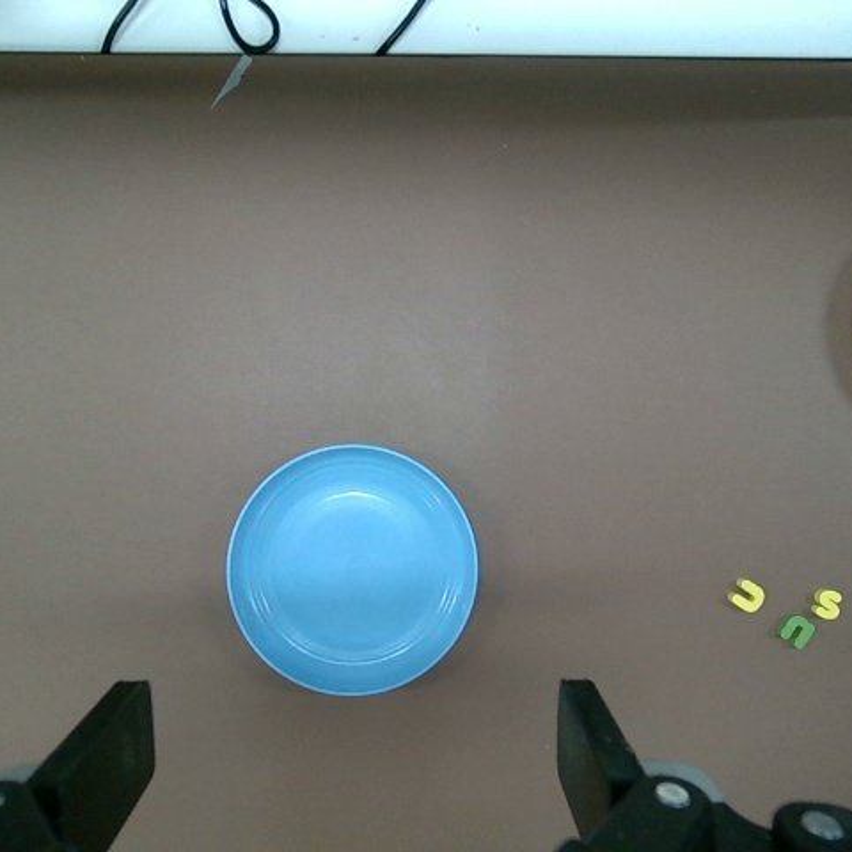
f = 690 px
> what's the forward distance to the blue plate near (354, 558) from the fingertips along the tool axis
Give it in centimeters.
Around 38.8 centimetres
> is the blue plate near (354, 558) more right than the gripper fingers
No
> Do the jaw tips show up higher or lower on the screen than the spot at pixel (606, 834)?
Higher
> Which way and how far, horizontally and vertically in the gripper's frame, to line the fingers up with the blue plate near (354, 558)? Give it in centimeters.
Left 2.9 centimetres / down 7.3 centimetres
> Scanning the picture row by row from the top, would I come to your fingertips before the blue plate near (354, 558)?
No
